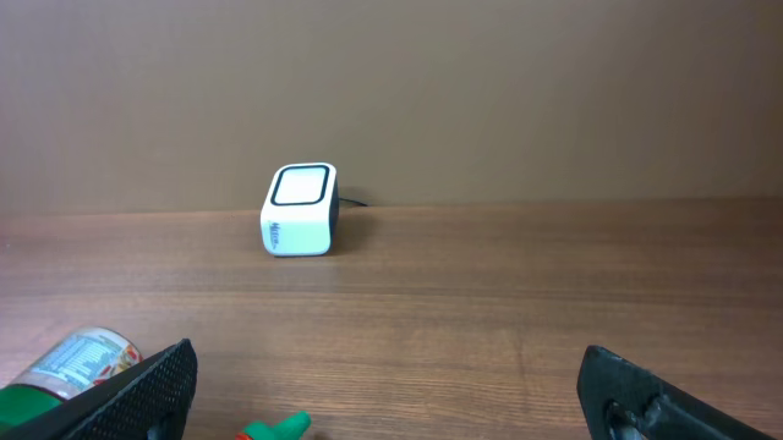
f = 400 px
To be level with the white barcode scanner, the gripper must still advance 38.6 cm.
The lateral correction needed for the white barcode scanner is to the left.
